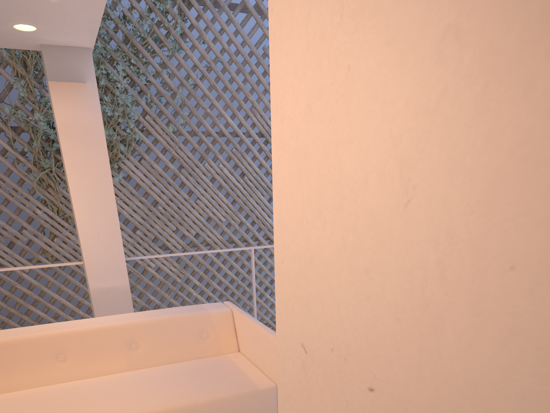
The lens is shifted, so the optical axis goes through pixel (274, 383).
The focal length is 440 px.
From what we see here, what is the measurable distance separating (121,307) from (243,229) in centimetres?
342

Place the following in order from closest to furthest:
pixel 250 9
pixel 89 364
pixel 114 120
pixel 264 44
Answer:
1. pixel 89 364
2. pixel 114 120
3. pixel 250 9
4. pixel 264 44

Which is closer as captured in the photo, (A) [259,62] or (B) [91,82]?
(B) [91,82]

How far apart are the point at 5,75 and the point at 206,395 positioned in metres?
2.58

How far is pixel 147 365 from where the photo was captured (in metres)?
1.48

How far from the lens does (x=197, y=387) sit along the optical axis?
1.30 m

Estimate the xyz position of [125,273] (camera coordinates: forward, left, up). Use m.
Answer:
(1.74, 0.59, 0.44)

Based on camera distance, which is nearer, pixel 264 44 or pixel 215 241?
pixel 215 241

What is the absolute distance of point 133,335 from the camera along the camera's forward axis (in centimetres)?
146

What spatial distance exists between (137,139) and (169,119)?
29 cm

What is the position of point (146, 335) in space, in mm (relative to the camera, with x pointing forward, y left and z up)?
(1473, 429, 164)

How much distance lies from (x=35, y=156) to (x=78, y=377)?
2117mm

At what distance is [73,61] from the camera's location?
1.43m

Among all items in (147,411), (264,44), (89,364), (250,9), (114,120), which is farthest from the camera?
(264,44)

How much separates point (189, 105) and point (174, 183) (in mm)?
519

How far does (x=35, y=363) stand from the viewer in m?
1.35

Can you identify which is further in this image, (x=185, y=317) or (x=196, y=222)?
(x=196, y=222)

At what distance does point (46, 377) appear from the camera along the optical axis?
1367mm

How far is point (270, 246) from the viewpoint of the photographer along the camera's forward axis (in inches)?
80.5

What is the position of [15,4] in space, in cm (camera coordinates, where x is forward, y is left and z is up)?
(108, 63, 92)

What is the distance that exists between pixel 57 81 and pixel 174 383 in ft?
3.48

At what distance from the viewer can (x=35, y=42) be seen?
136 centimetres

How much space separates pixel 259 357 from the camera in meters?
1.43
